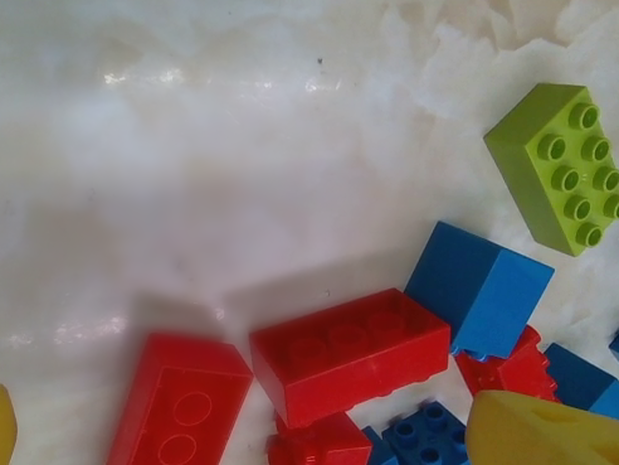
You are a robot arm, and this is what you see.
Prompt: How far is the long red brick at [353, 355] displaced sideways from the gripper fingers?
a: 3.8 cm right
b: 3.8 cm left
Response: a

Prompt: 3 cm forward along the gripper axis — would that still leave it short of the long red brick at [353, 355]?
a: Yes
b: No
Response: a

